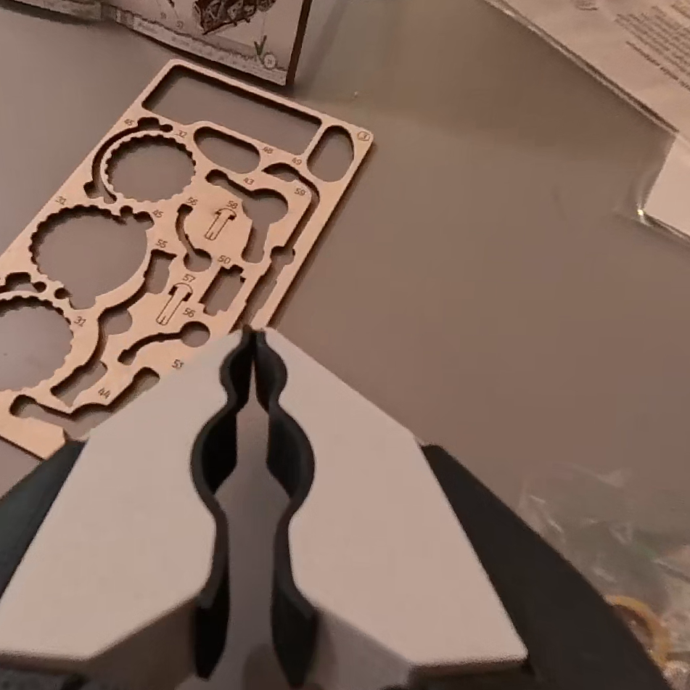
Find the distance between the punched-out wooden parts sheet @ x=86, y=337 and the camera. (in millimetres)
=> 174
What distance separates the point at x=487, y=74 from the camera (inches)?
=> 11
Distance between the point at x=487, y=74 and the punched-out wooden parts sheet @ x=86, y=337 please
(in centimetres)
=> 20
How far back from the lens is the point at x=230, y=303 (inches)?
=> 8
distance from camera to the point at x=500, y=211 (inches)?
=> 9
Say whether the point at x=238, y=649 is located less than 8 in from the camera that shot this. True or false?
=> true
